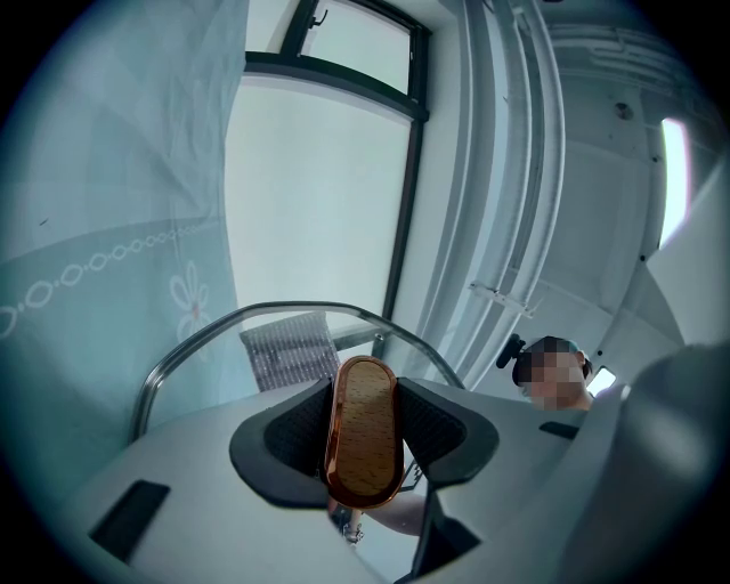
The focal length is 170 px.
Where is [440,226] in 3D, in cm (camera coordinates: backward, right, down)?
(-95.7, 45.6, -40.7)

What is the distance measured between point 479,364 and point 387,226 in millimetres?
1187

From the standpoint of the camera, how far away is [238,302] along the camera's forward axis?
858 millimetres

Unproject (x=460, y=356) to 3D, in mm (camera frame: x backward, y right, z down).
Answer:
(-1181, 723, 476)

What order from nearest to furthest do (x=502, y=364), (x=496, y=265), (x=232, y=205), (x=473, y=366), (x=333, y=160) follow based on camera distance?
(x=502, y=364)
(x=232, y=205)
(x=333, y=160)
(x=496, y=265)
(x=473, y=366)

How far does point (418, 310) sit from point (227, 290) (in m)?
1.12

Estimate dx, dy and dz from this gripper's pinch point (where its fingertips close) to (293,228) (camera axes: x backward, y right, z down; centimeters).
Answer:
(-75.5, -39.1, -40.6)

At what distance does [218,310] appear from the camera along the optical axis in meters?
0.34

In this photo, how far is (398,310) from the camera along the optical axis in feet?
4.60

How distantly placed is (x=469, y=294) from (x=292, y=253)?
115.5 centimetres

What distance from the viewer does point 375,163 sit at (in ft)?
3.04

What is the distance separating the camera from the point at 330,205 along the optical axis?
0.91 metres

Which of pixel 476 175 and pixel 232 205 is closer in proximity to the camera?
pixel 232 205

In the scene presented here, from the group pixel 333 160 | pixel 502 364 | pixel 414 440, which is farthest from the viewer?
pixel 333 160

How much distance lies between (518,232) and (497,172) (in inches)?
15.17

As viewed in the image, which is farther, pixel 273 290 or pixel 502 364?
pixel 273 290

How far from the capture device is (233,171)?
23.45 inches

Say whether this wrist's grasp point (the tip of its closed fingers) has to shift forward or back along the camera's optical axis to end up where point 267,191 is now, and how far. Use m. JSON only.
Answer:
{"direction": "forward", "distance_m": 0.608}

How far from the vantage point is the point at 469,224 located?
101.9 cm

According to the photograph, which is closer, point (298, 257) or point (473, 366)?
point (298, 257)

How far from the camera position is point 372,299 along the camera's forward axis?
1371 mm

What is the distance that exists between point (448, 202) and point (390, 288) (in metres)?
0.74

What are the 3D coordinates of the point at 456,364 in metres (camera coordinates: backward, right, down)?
(-1.209, 0.717, 0.552)

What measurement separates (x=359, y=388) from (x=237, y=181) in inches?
39.10

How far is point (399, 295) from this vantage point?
1.38 m

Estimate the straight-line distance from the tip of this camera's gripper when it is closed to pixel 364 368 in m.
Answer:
0.01

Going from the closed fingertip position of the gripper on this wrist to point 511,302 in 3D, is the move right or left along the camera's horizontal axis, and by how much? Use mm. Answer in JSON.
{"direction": "right", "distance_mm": 858}
